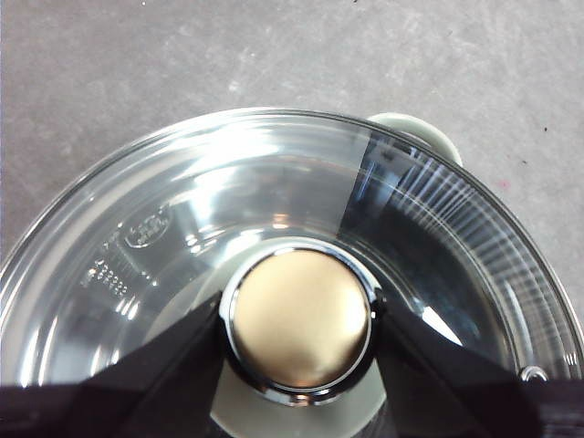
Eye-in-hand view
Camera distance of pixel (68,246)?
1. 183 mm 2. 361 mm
1. 183 mm
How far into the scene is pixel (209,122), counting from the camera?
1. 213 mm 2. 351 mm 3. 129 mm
1. 213 mm
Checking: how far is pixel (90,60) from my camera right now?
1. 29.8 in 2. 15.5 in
2. 15.5 in
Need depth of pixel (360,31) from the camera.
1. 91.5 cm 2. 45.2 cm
2. 45.2 cm
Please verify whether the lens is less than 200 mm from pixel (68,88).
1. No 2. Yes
1. No
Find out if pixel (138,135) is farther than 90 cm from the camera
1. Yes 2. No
2. No
